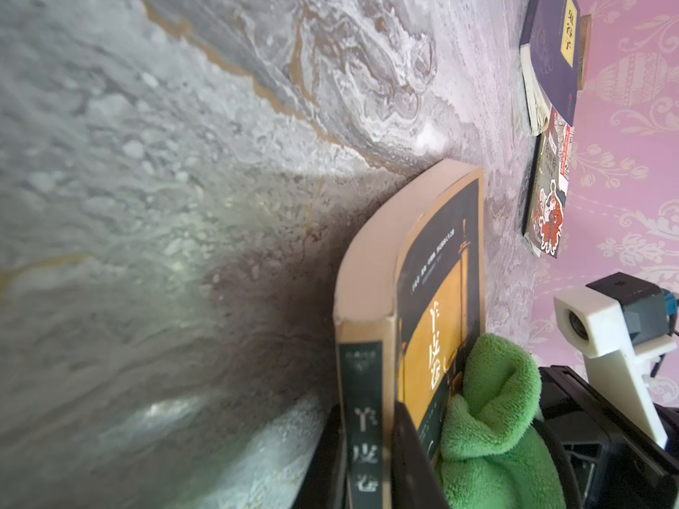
The distance from the camera to the point at <350, 111> is 10.7 centimetres.
The camera sees the point at <470, 161> at a depth of 20.5 centimetres.
In this image, the depth of the point at <366, 183> is roughly 11.9 centimetres.
The point at <644, 441> sits 15.8 centimetres from the camera.
The distance from the point at <470, 161> to the point at <598, 290> is 11.4 centimetres.
Looking through the camera, the point at <167, 147> is about 6.7 centimetres away.
